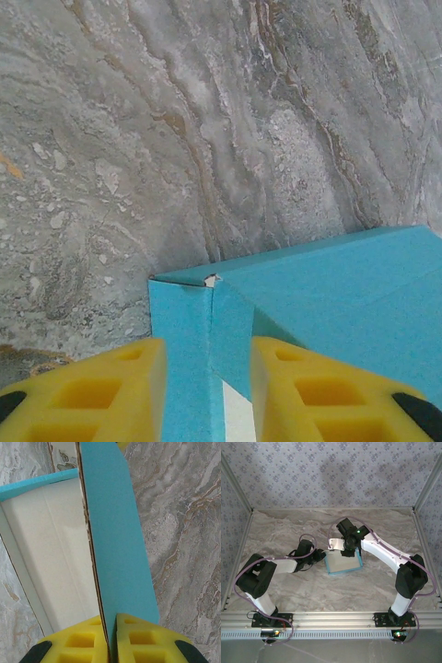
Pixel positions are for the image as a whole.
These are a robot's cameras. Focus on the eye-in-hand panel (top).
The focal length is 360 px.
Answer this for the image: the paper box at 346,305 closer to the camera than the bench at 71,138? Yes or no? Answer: no
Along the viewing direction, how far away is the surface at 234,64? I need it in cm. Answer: Depth: 15.3 centimeters.
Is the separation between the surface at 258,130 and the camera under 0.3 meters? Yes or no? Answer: yes
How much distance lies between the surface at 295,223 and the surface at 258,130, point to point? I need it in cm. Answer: Close to 5.1 centimeters.
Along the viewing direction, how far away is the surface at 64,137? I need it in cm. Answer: Roughly 10.2 centimeters.
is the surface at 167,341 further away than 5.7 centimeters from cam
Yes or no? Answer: yes
